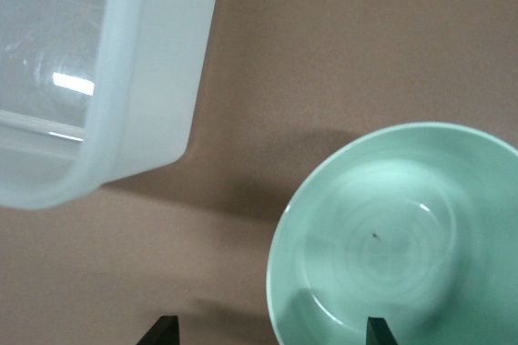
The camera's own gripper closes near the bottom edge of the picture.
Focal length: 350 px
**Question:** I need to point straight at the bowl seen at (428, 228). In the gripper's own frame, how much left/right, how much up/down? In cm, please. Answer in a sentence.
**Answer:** The in-plane displacement from the gripper axis to the bowl seen at (428, 228) amounts to 7.7 cm right and 5.0 cm up.

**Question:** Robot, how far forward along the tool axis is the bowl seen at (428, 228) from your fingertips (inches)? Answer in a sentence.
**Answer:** The remaining forward travel before the fingers are even with the bowl seen at (428, 228) is 0.6 in.

